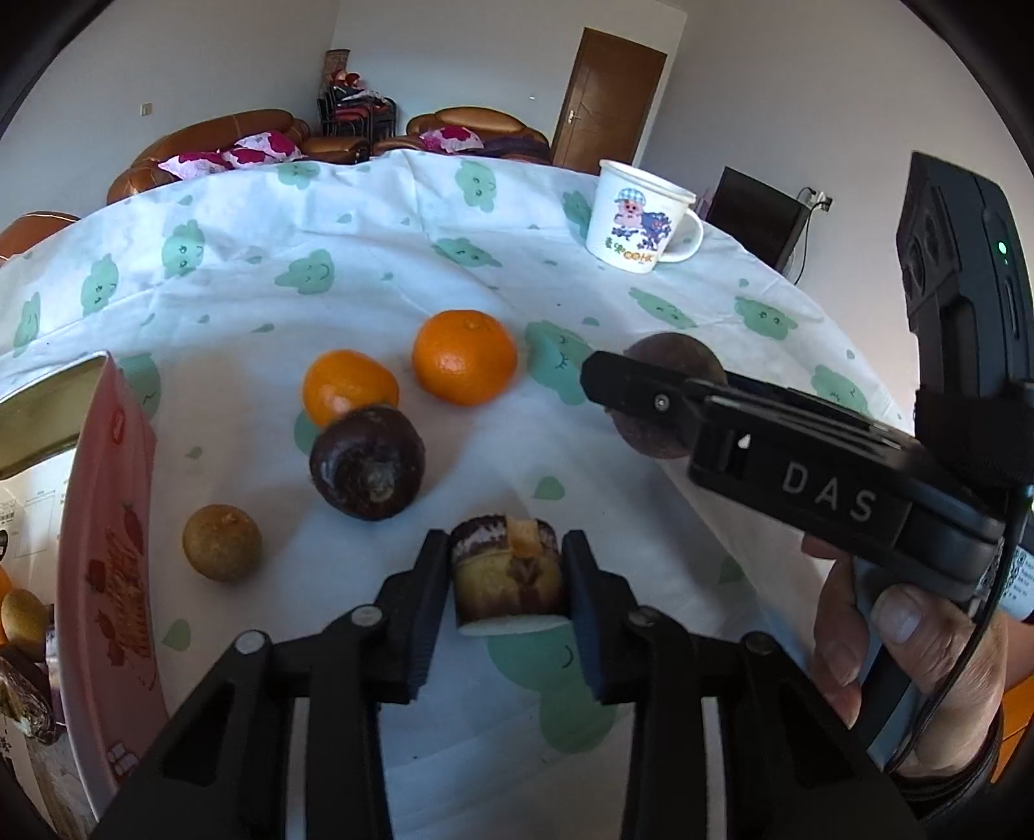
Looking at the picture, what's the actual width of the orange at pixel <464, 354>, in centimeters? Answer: 4.5 centimeters
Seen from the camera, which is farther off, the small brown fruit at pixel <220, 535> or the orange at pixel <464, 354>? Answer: The orange
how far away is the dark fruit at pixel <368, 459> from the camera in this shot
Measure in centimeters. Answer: 11.8 centimeters
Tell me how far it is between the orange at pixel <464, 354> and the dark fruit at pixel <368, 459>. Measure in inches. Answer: 2.5 inches
